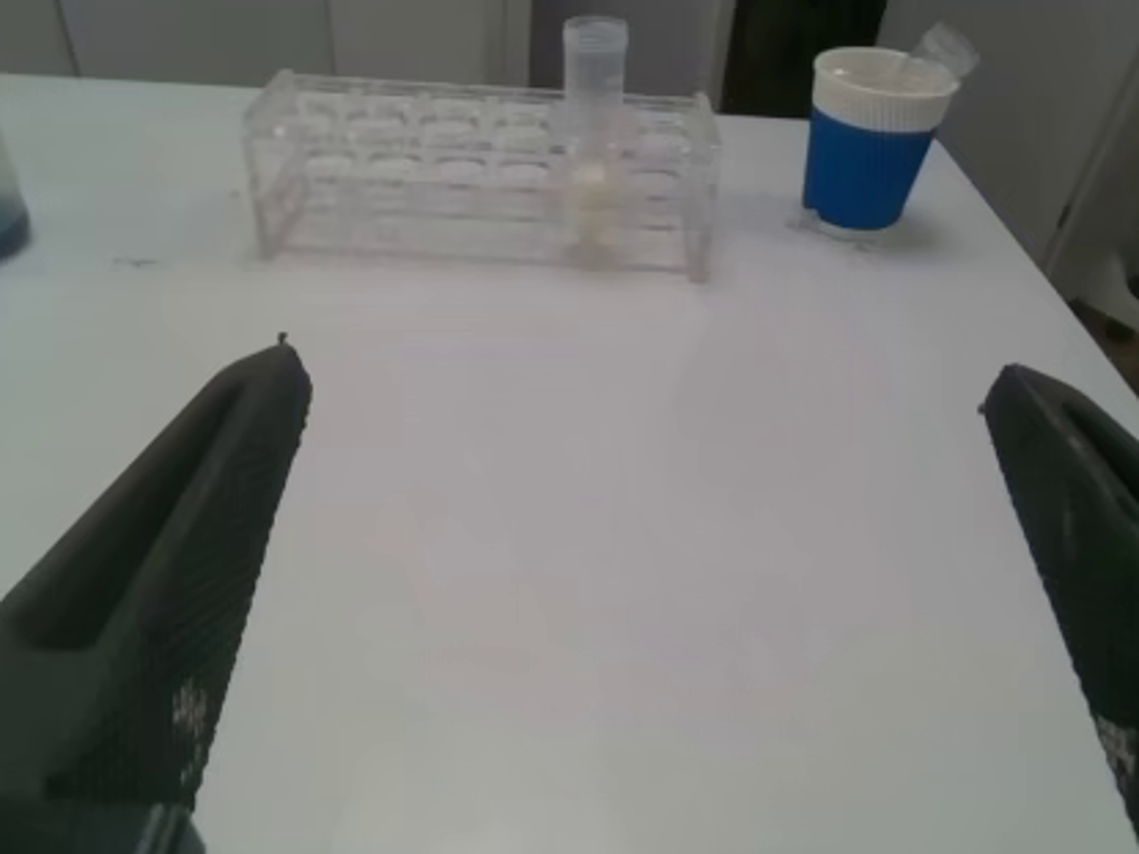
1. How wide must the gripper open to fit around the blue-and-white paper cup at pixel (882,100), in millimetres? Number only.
64
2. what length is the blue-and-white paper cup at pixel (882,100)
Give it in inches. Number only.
4.0
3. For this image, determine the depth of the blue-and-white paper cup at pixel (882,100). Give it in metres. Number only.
0.461
